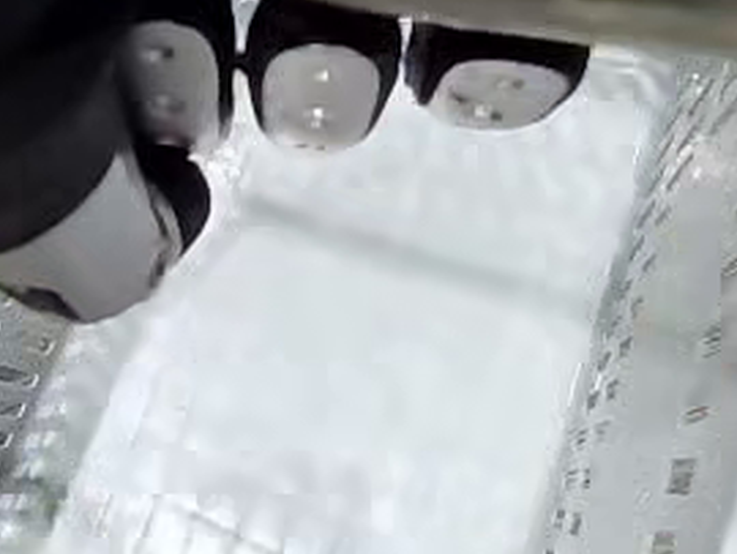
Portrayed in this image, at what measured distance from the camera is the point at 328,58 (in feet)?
0.295

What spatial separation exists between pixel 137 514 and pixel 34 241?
30.7 cm

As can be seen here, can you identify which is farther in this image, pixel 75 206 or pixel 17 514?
pixel 17 514

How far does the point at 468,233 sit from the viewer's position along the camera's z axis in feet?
1.291

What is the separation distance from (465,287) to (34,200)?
31.6 centimetres

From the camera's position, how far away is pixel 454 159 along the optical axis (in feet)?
1.303

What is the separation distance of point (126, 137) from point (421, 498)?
0.291m

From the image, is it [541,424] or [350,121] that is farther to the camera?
[541,424]

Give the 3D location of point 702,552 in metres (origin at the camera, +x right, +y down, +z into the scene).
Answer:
(0.049, 0.041, 0.148)

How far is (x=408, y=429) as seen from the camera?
362 millimetres

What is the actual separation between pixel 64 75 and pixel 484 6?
34 millimetres

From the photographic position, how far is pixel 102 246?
3.62 inches

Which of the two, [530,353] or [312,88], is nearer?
[312,88]

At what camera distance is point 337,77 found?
9.4 cm

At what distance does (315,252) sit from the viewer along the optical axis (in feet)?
1.308

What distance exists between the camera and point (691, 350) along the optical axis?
0.676 feet

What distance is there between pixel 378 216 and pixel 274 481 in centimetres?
13.0

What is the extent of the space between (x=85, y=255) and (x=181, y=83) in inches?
0.90

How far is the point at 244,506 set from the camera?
0.359 m

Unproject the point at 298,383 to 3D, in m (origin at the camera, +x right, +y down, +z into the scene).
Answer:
(-0.031, 0.046, 0.371)

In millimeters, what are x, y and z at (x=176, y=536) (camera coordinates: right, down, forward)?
(-82, 111, 359)
